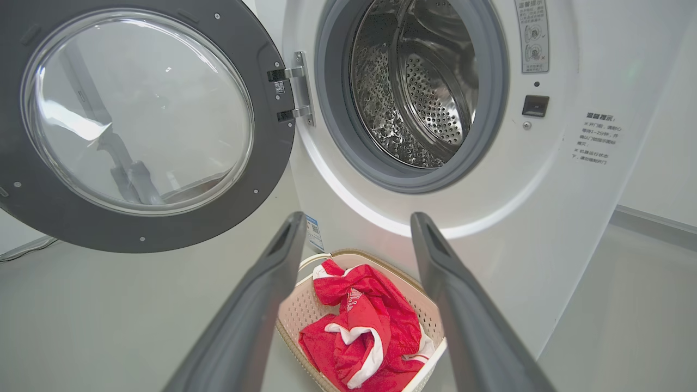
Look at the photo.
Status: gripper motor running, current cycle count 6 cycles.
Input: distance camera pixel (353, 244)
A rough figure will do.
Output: It's roughly 0.57 meters from the lens.
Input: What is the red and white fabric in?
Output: A beige basket.
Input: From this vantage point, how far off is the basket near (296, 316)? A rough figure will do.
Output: Maybe 0.50 meters.
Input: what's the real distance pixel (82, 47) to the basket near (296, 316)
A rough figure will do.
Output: It comes to 0.50 meters.
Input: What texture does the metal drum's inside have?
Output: The shiny metal drum is dotted with small holes.
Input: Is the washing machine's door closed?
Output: No, the door is wide open.
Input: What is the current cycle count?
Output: 6 cycles.
